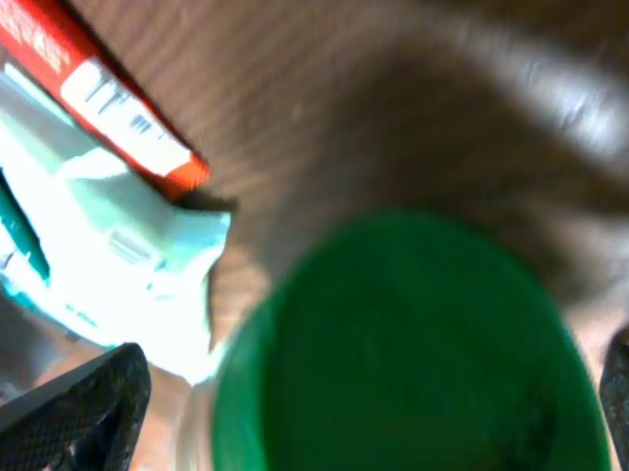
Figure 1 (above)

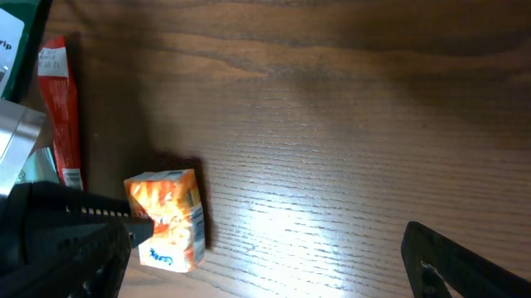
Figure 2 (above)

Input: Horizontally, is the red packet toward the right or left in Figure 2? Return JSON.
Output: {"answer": "left"}
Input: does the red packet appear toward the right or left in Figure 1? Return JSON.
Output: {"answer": "left"}
